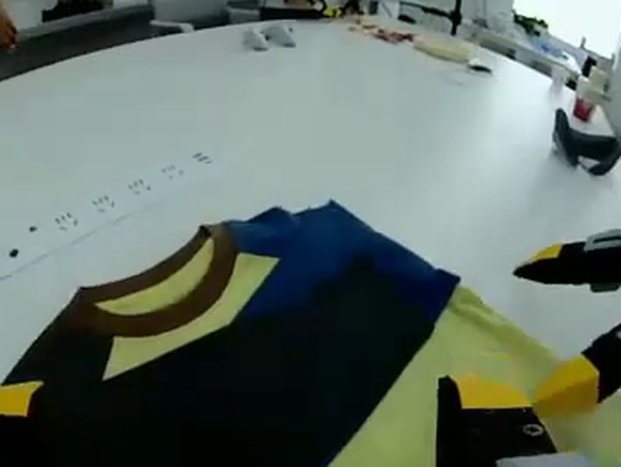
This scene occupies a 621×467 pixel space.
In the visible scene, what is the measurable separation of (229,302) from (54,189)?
23.8cm

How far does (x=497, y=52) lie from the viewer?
267.6cm

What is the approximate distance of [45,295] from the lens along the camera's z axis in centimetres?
23.0

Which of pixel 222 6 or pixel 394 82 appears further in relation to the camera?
pixel 222 6

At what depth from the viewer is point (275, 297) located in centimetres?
26.9

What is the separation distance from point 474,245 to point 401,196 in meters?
0.097

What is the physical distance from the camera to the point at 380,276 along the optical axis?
299 millimetres

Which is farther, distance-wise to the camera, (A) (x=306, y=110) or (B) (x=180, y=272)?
(A) (x=306, y=110)

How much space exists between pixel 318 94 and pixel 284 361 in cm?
48.3

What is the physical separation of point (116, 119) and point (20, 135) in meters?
0.146

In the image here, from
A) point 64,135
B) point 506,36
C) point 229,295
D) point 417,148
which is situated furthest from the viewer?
point 506,36

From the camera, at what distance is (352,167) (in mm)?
433

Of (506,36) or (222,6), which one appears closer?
(222,6)

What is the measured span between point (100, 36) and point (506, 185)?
241.8cm

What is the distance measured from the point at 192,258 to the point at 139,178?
5.27 inches

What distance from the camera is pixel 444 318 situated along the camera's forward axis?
28.4 cm

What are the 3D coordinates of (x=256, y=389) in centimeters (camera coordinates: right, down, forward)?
(-3.0, 9.5, 21.3)

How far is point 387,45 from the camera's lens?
102.8 centimetres

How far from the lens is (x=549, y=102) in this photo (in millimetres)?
949

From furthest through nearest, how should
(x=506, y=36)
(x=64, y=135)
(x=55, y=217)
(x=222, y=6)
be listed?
(x=506, y=36) → (x=222, y=6) → (x=64, y=135) → (x=55, y=217)

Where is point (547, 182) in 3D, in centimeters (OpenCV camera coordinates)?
(38.3, -7.4, 51.1)

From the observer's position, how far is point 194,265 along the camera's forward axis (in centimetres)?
27.8

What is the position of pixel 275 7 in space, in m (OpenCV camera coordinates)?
(-0.093, -0.826, 1.208)
